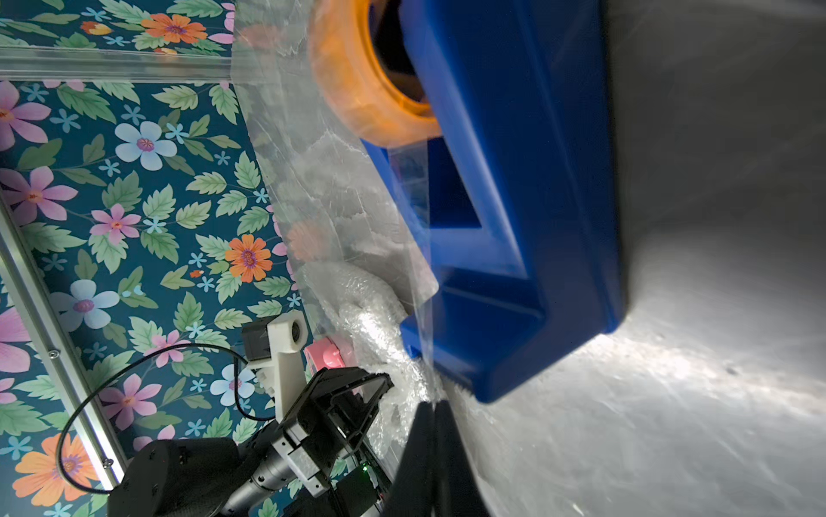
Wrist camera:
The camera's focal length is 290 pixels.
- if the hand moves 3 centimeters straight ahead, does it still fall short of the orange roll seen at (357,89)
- no
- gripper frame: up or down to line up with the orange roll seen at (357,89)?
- up
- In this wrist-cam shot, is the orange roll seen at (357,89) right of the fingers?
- no
